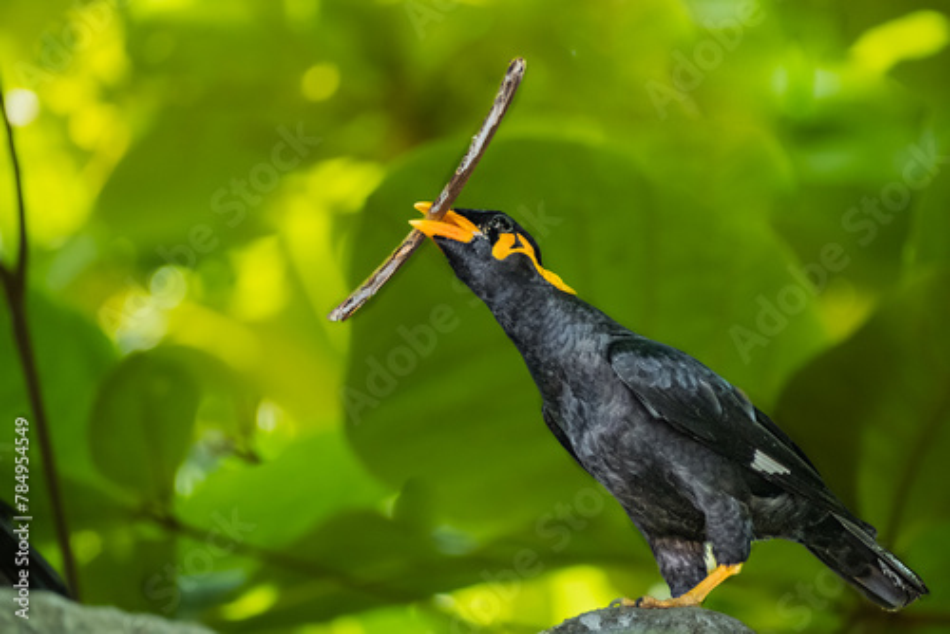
How broad is the black myna bird at (664, 428)? 7.3 centimeters
The wooden stick at (441, 200), the black myna bird at (664, 428): bigger? the black myna bird
Give me the depth of the black myna bird at (664, 428). 74.7 centimeters
